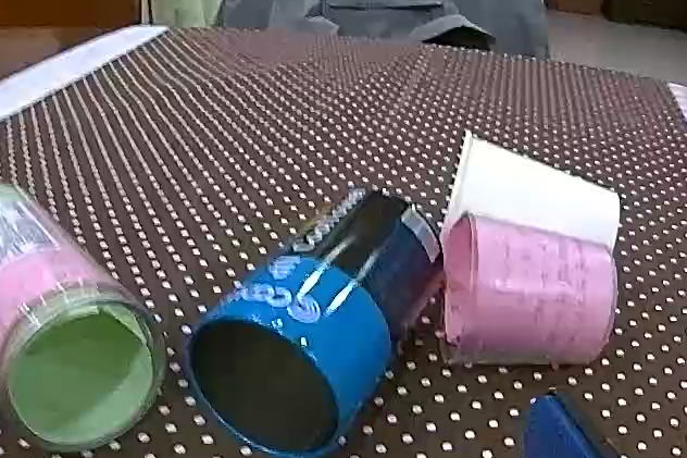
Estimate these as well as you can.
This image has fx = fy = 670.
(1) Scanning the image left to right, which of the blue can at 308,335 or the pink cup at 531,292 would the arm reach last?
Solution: the pink cup
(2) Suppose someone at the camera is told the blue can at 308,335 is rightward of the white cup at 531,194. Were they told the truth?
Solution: no
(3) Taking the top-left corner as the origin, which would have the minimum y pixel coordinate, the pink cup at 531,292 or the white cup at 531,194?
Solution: the white cup
